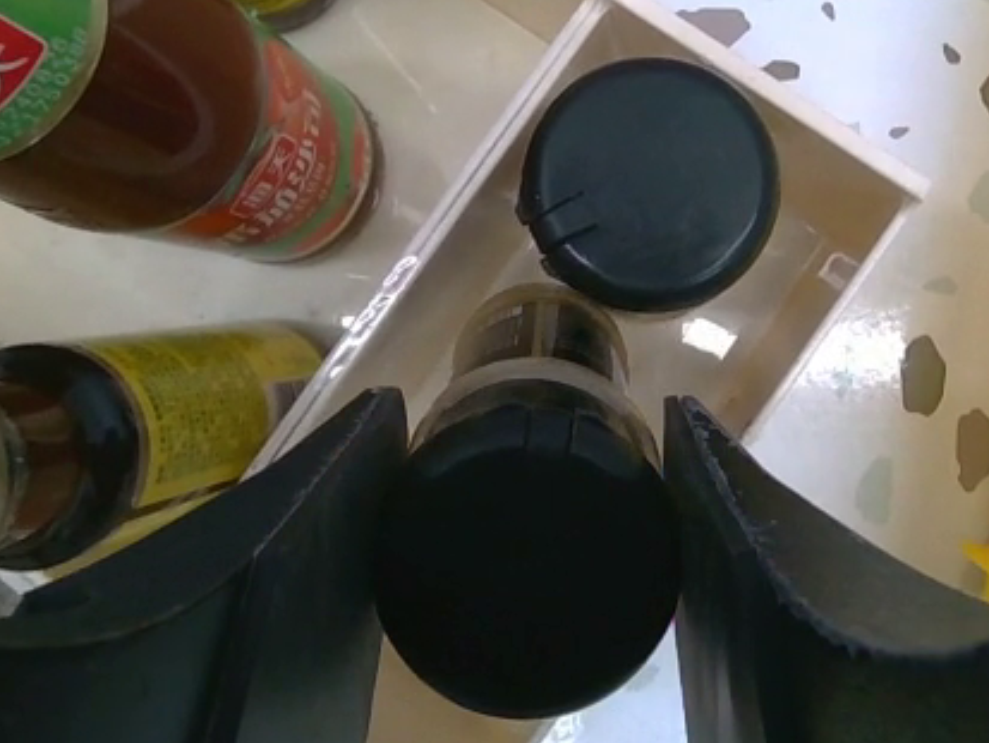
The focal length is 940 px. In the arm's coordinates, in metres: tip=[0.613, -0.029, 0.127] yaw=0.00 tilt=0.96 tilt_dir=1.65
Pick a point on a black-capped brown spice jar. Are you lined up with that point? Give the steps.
Black-capped brown spice jar: pixel (523, 576)
Where the gripper would land if lowered vertically: (533, 413)
Gap right in the picture ≈ 0.004 m
Gap up in the picture ≈ -0.018 m
Picture right, in the arm's axes = (cos(yaw), sin(yaw)) = (cos(0.00), sin(0.00)) = (1.000, 0.000)
Picture up, in the arm's axes = (-sin(yaw), cos(yaw)) = (0.000, 1.000)
Move = gap right × picture right + gap up × picture up = 0.004 × (1.000, 0.000) + (-0.018) × (0.000, 1.000) = (0.004, -0.018) m
Goal = tip + move = (0.613, -0.029) + (0.004, -0.018) = (0.617, -0.047) m
Length of the move = √(0.004² + (-0.018)²) = 0.018 m
Lined up (within 0.02 m)? 0.018 < 0.02, so yes
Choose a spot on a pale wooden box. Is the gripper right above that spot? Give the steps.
Pale wooden box: pixel (504, 133)
Where the gripper would land if lowered vertically: (533, 413)
Gap right in the picture ≈ -0.011 m
Gap up in the picture ≈ 0.053 m
Picture right, in the arm's axes = (cos(yaw), sin(yaw)) = (cos(0.00), sin(0.00)) = (1.000, 0.000)
Picture up, in the arm's axes = (-sin(yaw), cos(yaw)) = (0.000, 1.000)
Move = gap right × picture right + gap up × picture up = -0.011 × (1.000, 0.000) + 0.053 × (0.000, 1.000) = (-0.011, 0.053) m
Goal = tip + move = (0.613, -0.029) + (-0.011, 0.053) = (0.602, 0.024) m
Length of the move = √((-0.011)² + 0.053²) = 0.054 m
Lined up (within 0.02 m)? 0.054 ≥ 0.02, so no
